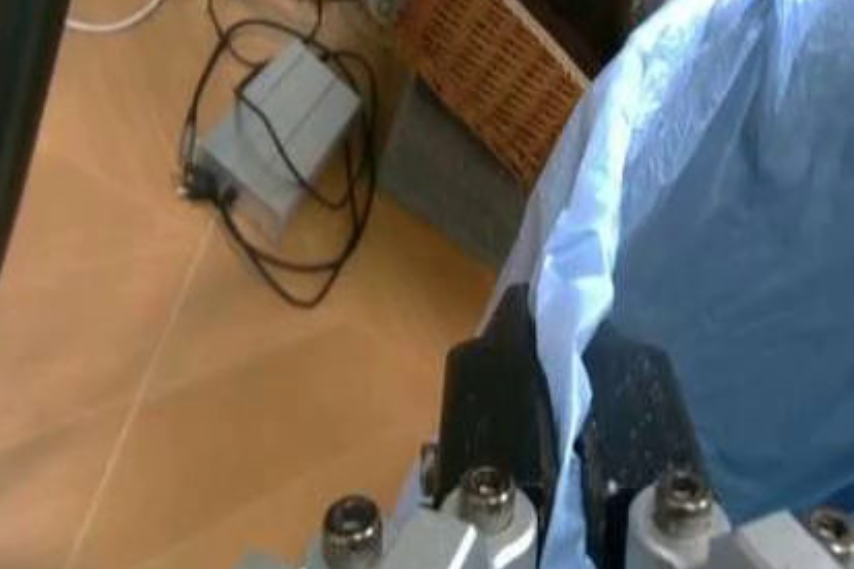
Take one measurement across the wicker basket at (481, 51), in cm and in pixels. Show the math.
True size ≈ 18.1 cm
Opposite edges: (437, 91), (529, 11)
Apparent size = √((529 - 437)² + (91 - 11)²) = 122 px
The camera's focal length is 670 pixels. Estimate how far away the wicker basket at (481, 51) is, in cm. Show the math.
Depth = focal length · true size / apparent size = 670 · 18.1 / 122 = 99.4 cm
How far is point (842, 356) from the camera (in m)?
0.204
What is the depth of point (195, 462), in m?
0.784
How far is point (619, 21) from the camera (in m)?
1.093
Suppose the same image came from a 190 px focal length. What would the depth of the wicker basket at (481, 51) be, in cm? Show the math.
Depth = focal length · true size / apparent size = 190 · 18.1 / 122 = 28.2 cm
